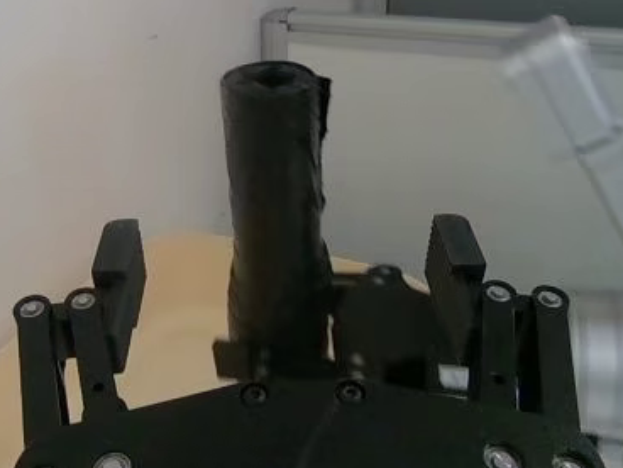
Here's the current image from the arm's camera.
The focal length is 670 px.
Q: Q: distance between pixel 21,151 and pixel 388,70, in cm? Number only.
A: 41.5
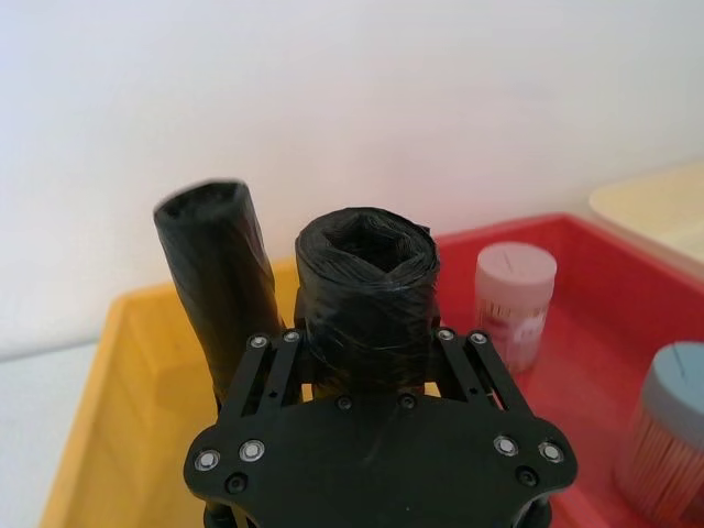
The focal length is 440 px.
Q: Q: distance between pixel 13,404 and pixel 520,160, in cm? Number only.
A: 47.3
